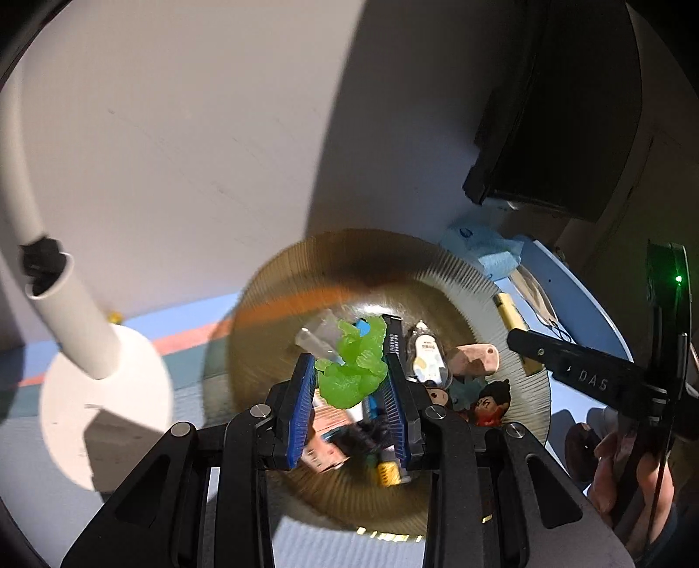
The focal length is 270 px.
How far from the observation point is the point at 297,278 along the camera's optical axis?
0.239 metres

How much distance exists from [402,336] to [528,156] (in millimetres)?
212

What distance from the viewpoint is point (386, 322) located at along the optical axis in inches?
10.51

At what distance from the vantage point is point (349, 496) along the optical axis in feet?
0.510

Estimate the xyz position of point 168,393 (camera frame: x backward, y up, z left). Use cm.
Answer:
(-16.2, -7.8, 13.7)

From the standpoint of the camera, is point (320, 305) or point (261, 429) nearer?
point (261, 429)

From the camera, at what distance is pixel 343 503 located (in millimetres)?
151

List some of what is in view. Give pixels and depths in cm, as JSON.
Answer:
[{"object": "green toy", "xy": [354, 371], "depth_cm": 10.9}, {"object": "gold plate", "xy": [271, 297], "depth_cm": 20.7}]

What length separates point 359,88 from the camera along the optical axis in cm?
17.8

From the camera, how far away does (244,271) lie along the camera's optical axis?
0.262m

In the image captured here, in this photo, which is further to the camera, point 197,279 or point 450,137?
point 450,137

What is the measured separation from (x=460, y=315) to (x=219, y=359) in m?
0.256

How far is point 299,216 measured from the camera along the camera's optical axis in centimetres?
24.9

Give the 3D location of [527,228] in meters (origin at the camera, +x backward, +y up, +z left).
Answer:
(-0.570, 0.164, -0.468)

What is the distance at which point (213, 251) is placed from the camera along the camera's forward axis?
0.738 feet

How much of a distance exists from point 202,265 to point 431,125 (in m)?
0.274

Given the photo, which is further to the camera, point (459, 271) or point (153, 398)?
point (459, 271)

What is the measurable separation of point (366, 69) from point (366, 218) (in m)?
0.164
